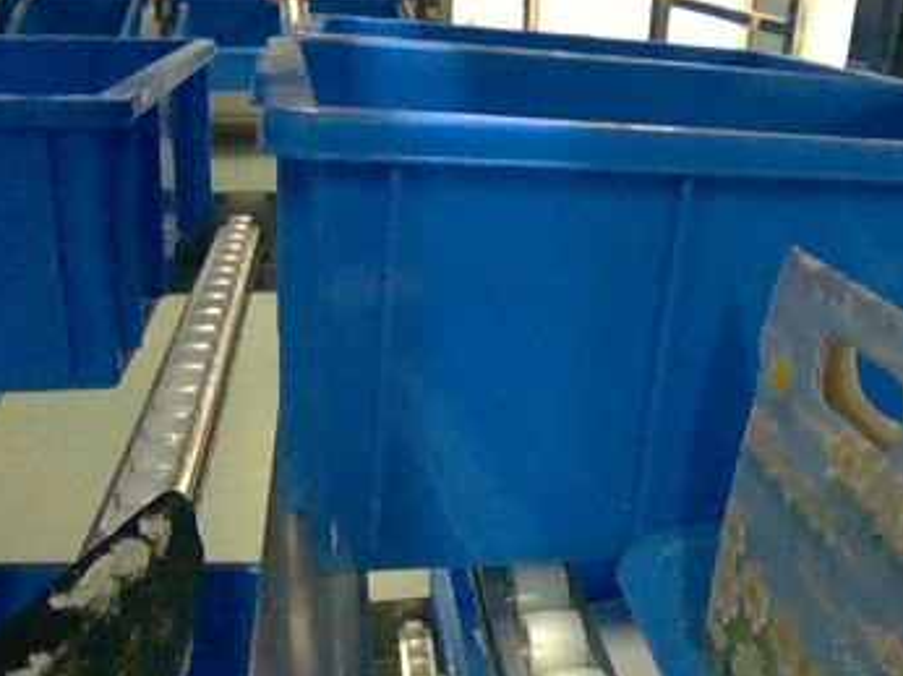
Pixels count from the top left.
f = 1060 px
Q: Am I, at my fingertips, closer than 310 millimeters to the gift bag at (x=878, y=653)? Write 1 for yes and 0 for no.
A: 1
